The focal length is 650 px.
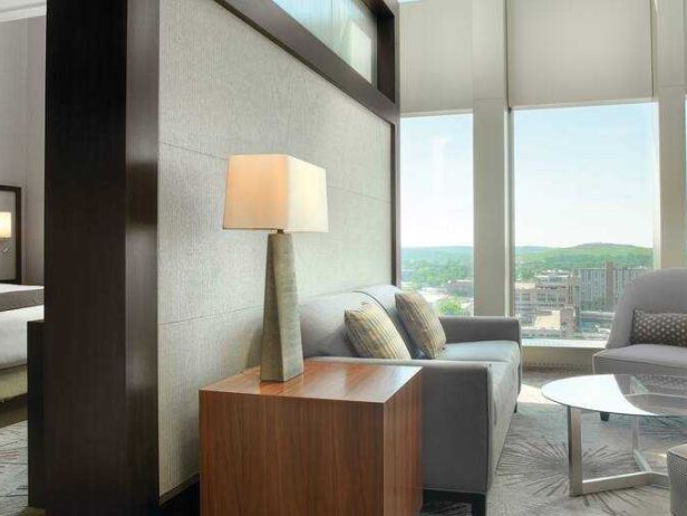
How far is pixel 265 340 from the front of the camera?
2036mm

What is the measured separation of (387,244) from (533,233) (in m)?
1.61

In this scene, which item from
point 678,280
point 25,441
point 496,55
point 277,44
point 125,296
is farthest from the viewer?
point 496,55

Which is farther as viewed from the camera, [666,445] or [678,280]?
[678,280]

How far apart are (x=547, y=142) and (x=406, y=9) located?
167 cm

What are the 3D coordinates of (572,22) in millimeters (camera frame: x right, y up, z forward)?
(1847, 1891, 5229)

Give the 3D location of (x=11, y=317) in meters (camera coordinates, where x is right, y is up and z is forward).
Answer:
(-1.90, -0.34, 3.75)

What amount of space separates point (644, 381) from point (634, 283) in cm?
134

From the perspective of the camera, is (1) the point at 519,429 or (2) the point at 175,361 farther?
(1) the point at 519,429

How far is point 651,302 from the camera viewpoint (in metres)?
4.05

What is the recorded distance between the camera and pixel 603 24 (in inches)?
203

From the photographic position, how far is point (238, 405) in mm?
1892

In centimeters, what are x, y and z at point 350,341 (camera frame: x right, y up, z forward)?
(3, -34, 266)

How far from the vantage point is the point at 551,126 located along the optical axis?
5.46m

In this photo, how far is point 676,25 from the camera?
4886 mm

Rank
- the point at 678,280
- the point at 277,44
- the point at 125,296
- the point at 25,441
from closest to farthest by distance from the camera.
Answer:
the point at 125,296, the point at 277,44, the point at 25,441, the point at 678,280

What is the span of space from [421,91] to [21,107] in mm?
3880

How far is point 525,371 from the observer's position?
531 centimetres

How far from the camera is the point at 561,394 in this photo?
2.74 meters

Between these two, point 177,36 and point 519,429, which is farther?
point 519,429

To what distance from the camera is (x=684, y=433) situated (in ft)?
11.4

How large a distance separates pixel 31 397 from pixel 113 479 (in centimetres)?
80

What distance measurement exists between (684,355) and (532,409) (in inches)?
37.6
